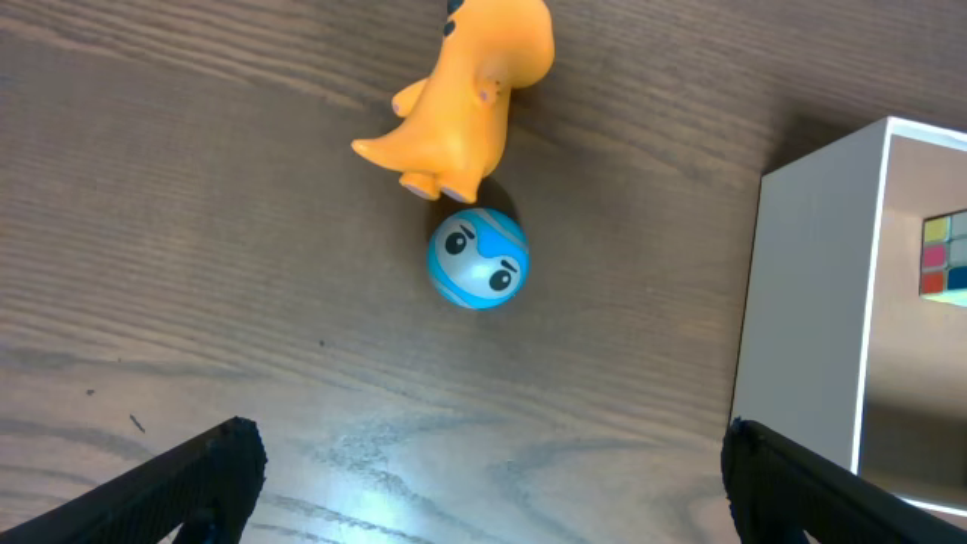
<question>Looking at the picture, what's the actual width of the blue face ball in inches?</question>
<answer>Just about 2.2 inches.</answer>
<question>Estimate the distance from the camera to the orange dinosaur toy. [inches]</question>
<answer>Looks like 10.5 inches.</answer>
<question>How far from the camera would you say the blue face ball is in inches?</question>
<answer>10.2 inches from the camera.</answer>
